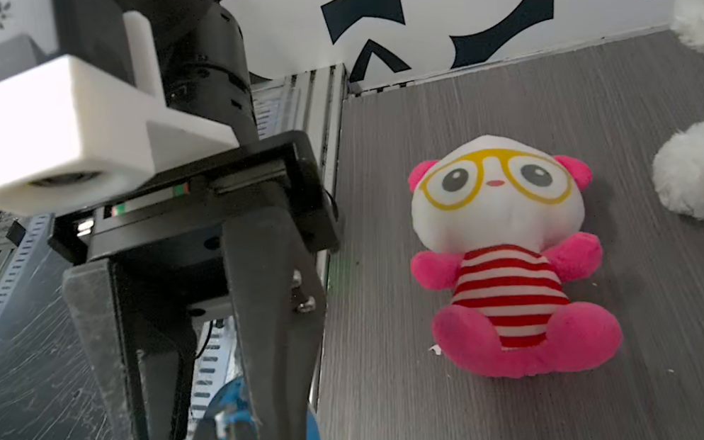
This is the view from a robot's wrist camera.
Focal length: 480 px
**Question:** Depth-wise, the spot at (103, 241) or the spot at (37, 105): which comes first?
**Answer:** spot at (37, 105)

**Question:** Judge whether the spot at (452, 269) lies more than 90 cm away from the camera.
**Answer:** No.

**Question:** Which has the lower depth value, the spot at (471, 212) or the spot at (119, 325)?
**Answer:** spot at (119, 325)

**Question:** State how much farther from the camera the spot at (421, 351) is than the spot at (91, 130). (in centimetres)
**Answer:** 35.3

